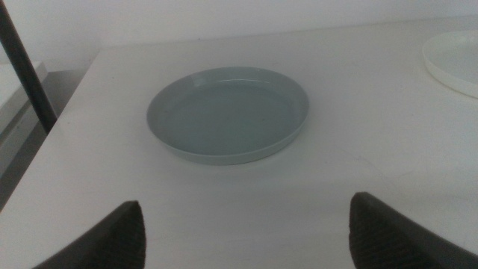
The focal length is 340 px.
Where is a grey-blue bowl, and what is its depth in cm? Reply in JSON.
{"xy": [228, 114], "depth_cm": 40.5}
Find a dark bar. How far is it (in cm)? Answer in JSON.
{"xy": [12, 44], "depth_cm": 36.7}
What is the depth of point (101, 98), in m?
0.464
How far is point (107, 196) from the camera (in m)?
0.310
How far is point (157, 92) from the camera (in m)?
0.468
